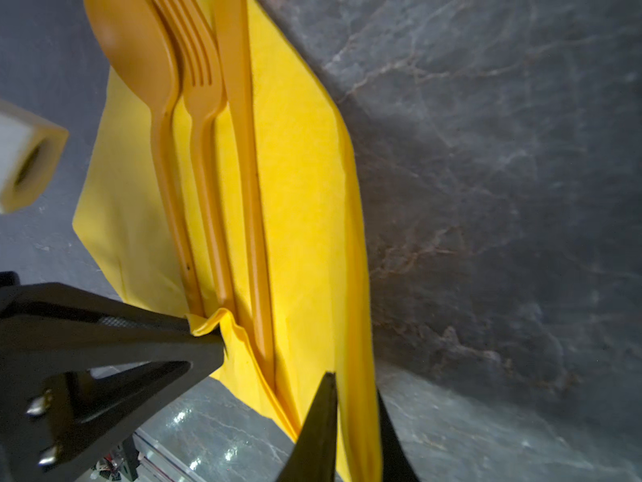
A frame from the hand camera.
Should the TCP slide left or right to align with the utensils seen at [206, 168]?
a) left
b) right

a

For pointing straight at the utensils seen at [206, 168], is the needed shift up or down in the camera frame?
a) down
b) up

b

With 24 millimeters more along my pointing direction, would I still be short of the utensils seen at [206, 168]?
a) No
b) Yes

b

